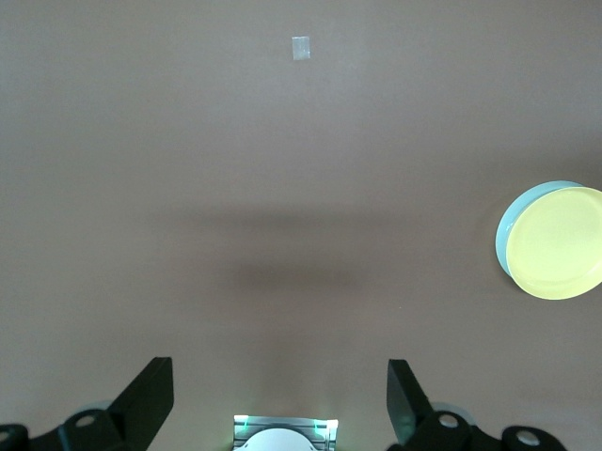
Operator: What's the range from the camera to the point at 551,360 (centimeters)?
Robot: 65.4 centimeters.
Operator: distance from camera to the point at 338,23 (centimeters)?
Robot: 50.5 centimeters.
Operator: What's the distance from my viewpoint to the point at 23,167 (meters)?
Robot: 0.553 meters.
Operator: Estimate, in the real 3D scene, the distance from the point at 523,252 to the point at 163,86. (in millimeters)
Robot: 614 millimeters.
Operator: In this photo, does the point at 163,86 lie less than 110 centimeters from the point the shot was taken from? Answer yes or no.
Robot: Yes.
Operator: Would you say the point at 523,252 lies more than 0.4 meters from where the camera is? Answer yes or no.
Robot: Yes.
